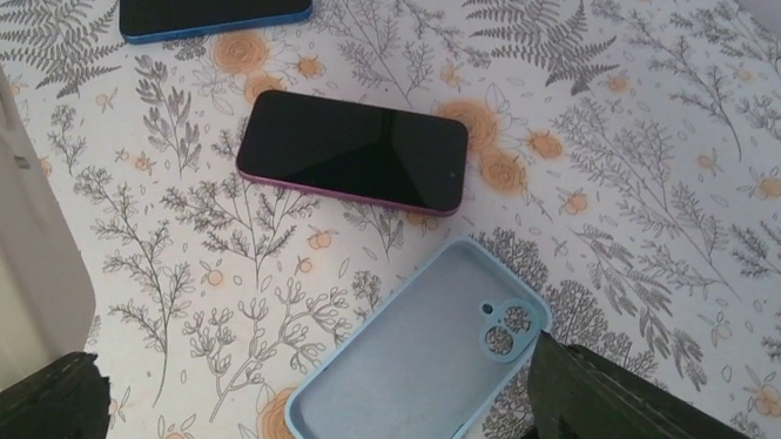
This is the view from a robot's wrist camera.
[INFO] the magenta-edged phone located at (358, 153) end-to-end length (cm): 14.6
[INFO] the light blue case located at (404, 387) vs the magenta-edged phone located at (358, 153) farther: magenta-edged phone
